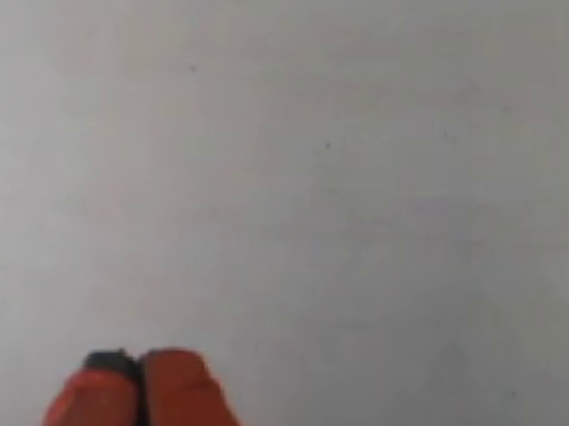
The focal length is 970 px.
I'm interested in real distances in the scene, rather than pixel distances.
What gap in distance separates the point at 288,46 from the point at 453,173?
0.055m

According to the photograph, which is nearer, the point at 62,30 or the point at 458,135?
the point at 458,135

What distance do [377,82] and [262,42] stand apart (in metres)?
0.033

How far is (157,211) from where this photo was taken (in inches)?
10.78

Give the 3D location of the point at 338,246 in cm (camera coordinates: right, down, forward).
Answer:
(1.4, 0.9, 26.0)

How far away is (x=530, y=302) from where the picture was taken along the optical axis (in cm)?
24.8

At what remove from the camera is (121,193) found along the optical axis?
0.277 metres

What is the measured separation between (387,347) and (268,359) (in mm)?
31

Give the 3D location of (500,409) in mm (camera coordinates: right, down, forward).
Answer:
(51, 47, 249)

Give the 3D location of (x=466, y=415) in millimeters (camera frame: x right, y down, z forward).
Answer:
(44, 49, 251)

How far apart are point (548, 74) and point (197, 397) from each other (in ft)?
0.559

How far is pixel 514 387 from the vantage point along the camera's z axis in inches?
9.77

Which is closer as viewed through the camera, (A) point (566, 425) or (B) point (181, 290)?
(A) point (566, 425)

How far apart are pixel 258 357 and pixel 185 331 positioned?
22 mm

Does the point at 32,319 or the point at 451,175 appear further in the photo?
the point at 32,319

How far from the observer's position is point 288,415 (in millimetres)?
262

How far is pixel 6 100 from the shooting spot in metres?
0.288

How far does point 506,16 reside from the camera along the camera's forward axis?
0.251 metres

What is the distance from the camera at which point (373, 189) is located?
258mm

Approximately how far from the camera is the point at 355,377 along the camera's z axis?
258mm

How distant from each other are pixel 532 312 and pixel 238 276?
0.242ft
